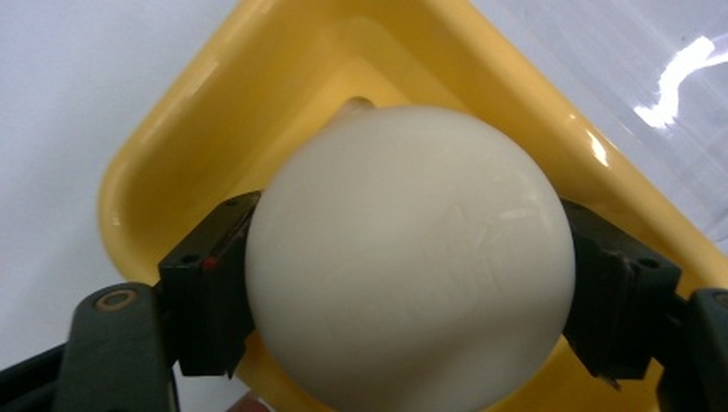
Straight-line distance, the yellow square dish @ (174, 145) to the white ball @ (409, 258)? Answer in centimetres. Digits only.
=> 5.7
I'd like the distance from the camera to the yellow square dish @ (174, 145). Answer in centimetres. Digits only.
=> 8.2
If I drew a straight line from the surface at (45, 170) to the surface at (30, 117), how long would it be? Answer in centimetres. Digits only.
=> 1.7
